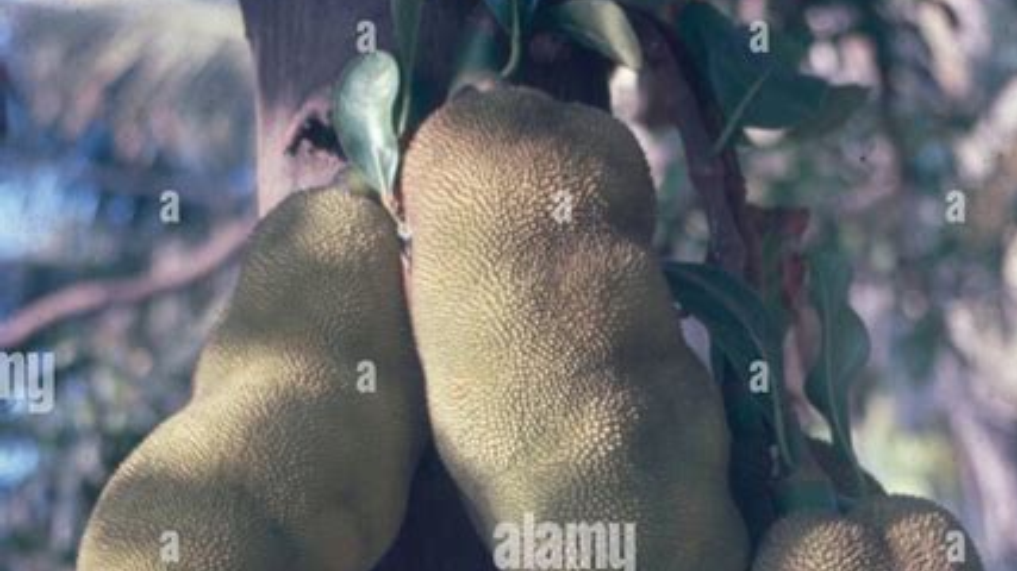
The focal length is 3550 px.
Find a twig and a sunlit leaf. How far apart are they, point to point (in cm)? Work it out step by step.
Twig: at (696, 143), depth: about 224.9 cm
Sunlit leaf: at (370, 120), depth: about 208.0 cm
Gap across the image: about 19.8 cm
Depth gap = 224.9 - 208.0 = 16.9 cm
Distance = sqrt(gap across the image^2 + depth gap^2) = sqrt(19.8^2 + 16.9^2) = 26.0 cm
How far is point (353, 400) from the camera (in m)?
1.994
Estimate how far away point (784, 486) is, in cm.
208.6
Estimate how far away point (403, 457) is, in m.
2.008
